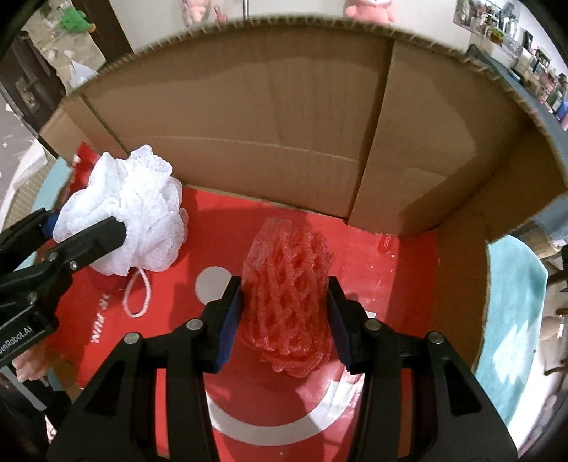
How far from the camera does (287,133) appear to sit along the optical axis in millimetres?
103

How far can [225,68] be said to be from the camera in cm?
7.4

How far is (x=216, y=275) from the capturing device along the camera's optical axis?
163mm

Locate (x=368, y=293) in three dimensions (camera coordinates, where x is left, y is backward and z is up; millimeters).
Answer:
(-63, -147, -49)

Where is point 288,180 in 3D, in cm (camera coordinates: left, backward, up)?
(-0.4, -14.2, 3.0)

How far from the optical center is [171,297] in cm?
15.8

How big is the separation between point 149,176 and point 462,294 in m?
0.191

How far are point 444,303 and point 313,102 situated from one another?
0.429ft

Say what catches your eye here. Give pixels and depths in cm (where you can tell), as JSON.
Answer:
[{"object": "red foam net", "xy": [287, 295]}, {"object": "cardboard box", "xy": [248, 117], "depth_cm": 10.0}]

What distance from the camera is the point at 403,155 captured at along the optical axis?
0.290ft

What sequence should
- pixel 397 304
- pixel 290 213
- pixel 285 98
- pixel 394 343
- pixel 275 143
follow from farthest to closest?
pixel 290 213 → pixel 397 304 → pixel 275 143 → pixel 285 98 → pixel 394 343

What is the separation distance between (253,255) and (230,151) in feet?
0.219

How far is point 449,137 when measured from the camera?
6.7 cm

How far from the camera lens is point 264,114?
9.5 cm

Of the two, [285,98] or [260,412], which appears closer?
[285,98]

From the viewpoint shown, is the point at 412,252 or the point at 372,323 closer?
the point at 372,323

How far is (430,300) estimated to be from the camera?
0.116m

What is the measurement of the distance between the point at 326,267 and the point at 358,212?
0.059 m
